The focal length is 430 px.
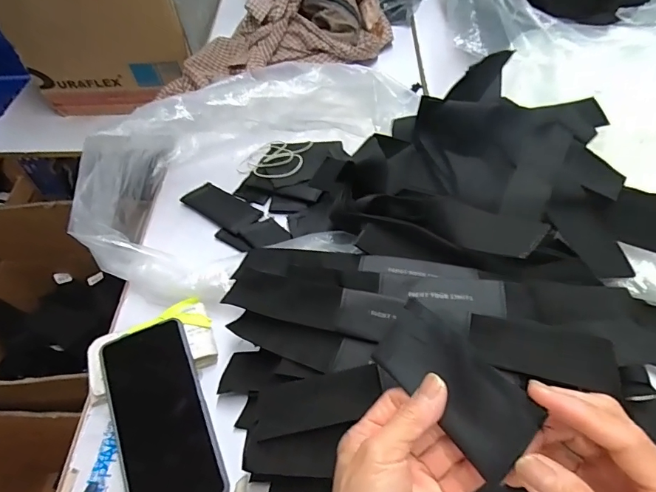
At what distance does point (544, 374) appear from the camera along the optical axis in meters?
0.30

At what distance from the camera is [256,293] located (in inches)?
14.74

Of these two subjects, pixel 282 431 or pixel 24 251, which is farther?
pixel 24 251

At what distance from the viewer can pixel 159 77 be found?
2.452ft

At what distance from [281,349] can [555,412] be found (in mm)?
225

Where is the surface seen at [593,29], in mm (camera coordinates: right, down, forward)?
(301, -245, 488)

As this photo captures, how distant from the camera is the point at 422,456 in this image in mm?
265

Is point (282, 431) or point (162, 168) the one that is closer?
point (282, 431)

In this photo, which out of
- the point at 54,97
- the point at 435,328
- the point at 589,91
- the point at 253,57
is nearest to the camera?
the point at 435,328

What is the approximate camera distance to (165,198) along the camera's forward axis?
562mm

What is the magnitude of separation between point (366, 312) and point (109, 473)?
26.3 cm

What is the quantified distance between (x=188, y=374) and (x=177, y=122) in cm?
25.8

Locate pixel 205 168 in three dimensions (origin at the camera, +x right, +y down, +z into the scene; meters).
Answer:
(-0.171, -0.108, 0.604)

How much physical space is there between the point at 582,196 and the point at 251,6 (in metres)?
0.65

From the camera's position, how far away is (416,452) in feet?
0.87

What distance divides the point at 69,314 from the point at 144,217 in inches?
25.02

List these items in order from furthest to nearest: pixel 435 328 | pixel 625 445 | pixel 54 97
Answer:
pixel 54 97 → pixel 435 328 → pixel 625 445

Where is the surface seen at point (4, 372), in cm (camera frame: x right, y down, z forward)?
(-69.9, 27.4, 93.0)

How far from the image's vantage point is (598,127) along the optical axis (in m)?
0.43

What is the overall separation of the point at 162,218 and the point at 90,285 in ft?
2.02

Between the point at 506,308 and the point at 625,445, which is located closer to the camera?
the point at 625,445

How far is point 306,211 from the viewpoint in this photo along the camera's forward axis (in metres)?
0.54

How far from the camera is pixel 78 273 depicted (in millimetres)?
1108
